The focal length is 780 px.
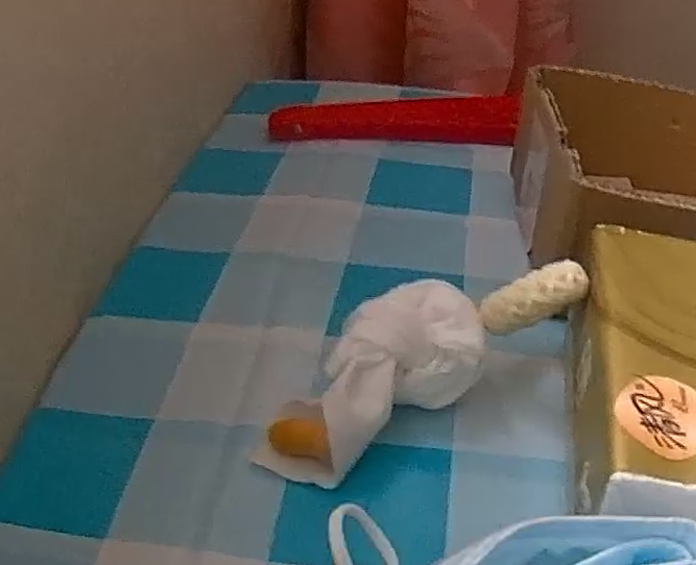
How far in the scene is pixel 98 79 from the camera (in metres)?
0.323

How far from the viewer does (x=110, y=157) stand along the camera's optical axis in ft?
1.142

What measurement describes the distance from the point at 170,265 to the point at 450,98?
231mm

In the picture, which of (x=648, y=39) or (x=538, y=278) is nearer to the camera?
(x=538, y=278)

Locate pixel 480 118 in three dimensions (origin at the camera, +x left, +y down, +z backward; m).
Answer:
(-0.081, -0.106, -0.484)

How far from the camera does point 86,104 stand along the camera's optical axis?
12.48 inches

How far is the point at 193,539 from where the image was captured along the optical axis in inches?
9.34

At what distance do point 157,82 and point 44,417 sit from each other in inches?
7.40

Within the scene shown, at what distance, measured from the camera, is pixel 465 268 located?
0.367 meters

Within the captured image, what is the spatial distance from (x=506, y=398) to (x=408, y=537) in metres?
0.077

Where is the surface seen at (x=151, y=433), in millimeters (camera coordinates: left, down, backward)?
(73, 53, -277)

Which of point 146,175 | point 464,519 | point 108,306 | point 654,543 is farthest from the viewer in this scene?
point 146,175

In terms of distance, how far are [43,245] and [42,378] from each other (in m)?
0.053

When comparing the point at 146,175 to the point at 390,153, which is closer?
the point at 146,175

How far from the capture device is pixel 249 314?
0.333 metres

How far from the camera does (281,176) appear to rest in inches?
17.35

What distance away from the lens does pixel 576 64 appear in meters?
1.172

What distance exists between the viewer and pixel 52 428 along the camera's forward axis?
279mm

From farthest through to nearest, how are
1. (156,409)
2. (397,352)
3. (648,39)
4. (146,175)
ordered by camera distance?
(648,39) → (146,175) → (156,409) → (397,352)

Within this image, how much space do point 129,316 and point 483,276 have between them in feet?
0.532

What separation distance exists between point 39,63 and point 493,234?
23.6cm

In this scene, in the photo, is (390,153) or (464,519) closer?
(464,519)

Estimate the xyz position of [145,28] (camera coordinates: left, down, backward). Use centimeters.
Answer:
(10.3, -12.8, -36.5)
